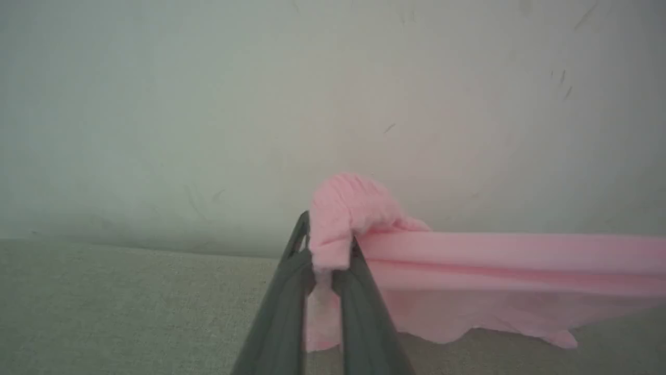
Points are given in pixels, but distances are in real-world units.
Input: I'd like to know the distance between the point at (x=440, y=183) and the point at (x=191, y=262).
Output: 12.3 in
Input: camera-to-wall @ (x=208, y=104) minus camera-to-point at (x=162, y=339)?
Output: Depth difference is 3.6 in.
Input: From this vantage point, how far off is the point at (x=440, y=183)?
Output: Depth: 13.5 in.
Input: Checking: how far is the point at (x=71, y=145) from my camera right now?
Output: Maybe 12.8 in.
